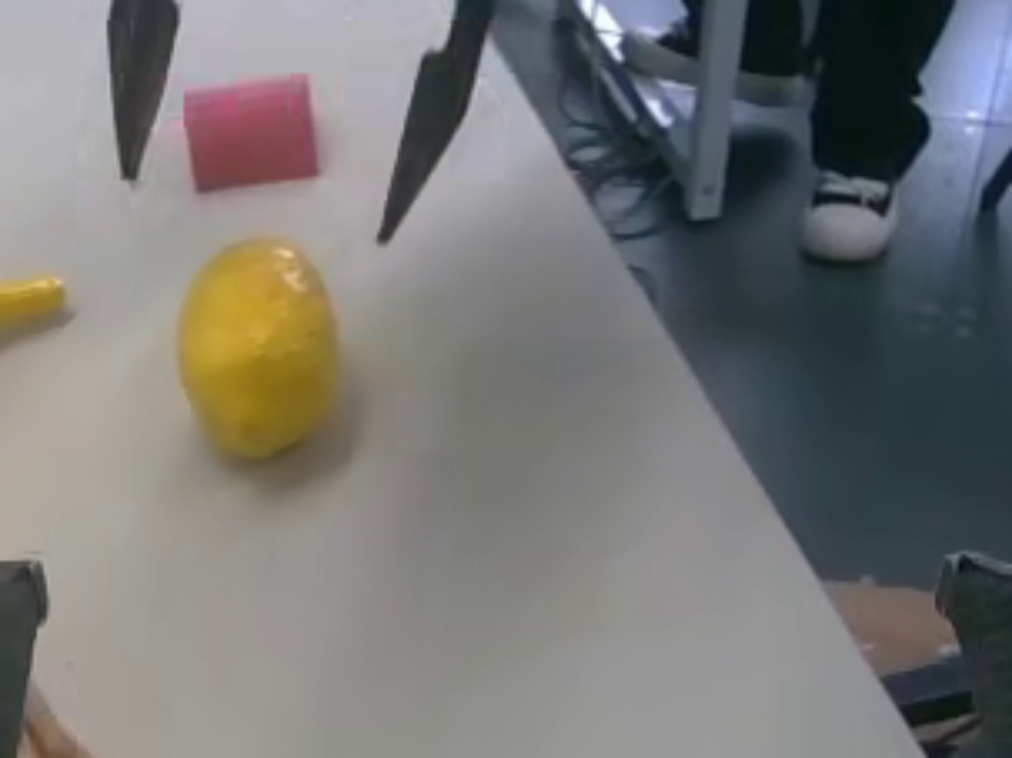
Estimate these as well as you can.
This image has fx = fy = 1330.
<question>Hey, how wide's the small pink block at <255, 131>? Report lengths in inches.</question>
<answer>About 1.8in.</answer>
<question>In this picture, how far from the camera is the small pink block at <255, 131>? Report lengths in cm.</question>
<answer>About 48.4cm.</answer>
